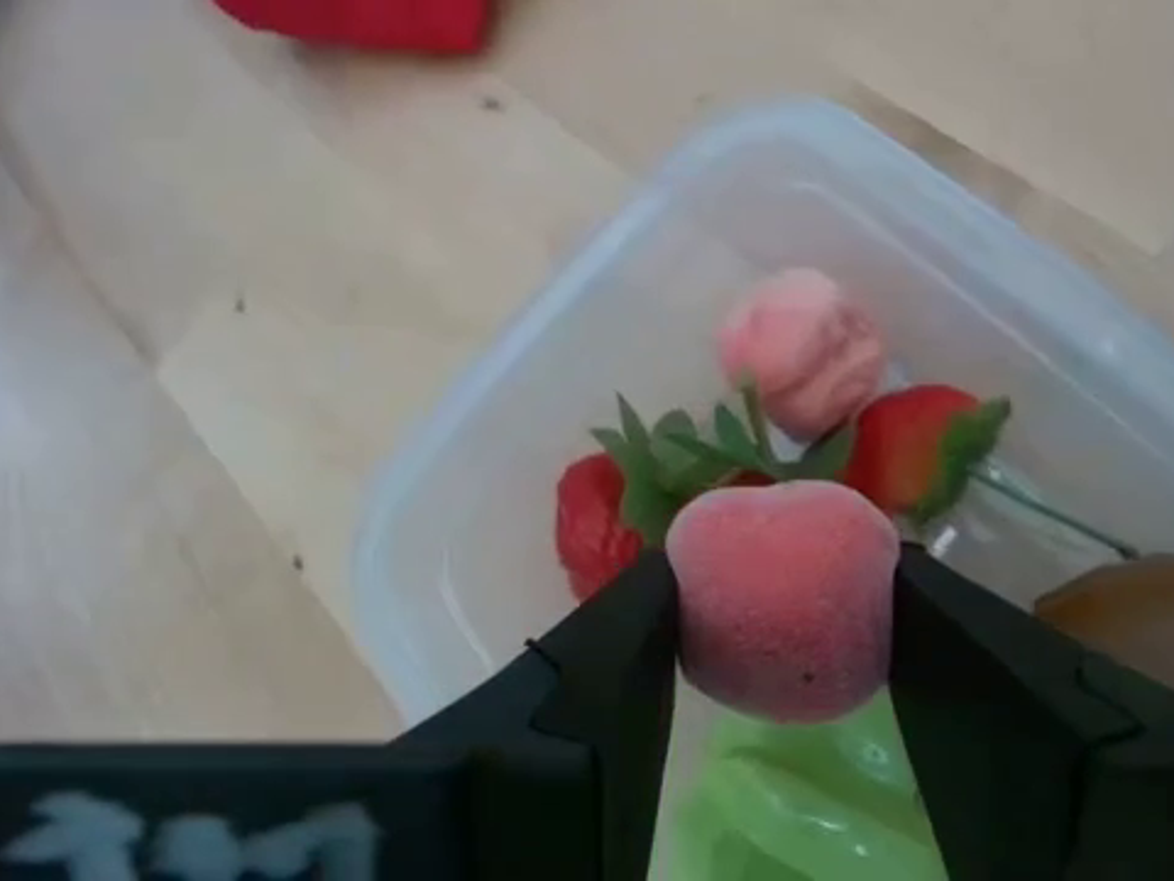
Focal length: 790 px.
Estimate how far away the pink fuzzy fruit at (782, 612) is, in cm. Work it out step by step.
Actual span ≈ 2.8 cm
Endpoints: (782, 485), (782, 720)
Apparent span = 720 - 485 = 235 px
Distance = focal length · actual span / apparent span = 790 · 2.8 / 235 = 9.4 cm
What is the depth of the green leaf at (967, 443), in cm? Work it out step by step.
Actual span ≈ 2.8 cm
Endpoints: (916, 520), (996, 400)
Apparent span = √((996 - 916)² + (520 - 400)²) = 144 px
Distance = focal length · actual span / apparent span = 790 · 2.8 / 144 = 15.4 cm
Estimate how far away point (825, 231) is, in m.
0.178
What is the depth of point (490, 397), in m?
0.203
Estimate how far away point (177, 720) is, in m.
0.223
